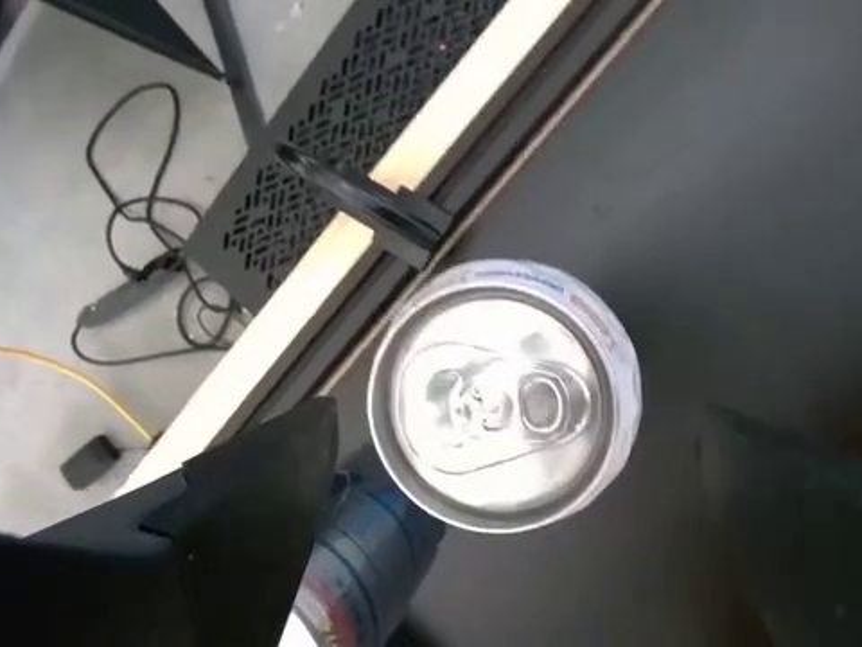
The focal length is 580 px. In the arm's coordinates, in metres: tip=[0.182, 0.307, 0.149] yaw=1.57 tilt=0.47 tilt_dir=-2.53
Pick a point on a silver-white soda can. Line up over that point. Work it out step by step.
Silver-white soda can: at (505, 401)
Going straight down, the gripper lands at: (532, 421)
Offset right in the picture ≈ -0.005 m
Offset up in the picture ≈ 0.004 m
Picture right, in the arm's axes = (cos(yaw), sin(yaw)) = (cos(1.57), sin(1.57)) = (0.001, 1.000)
Picture up, in the arm's axes = (-sin(yaw), cos(yaw)) = (-1.000, 0.001)
Move = offset right * picture right + offset up * picture up = -0.005 * (0.001, 1.000) + 0.004 * (-1.000, 0.001) = (-0.004, -0.005) m
New position = tip + move = (0.182, 0.307) + (-0.004, -0.005) = (0.178, 0.302) m
Distance to move = sqrt((-0.004)^2 + (-0.005)^2) = 0.006 m
Lined up before moving (within 0.02 m)? 0.006 < 0.02, so yes
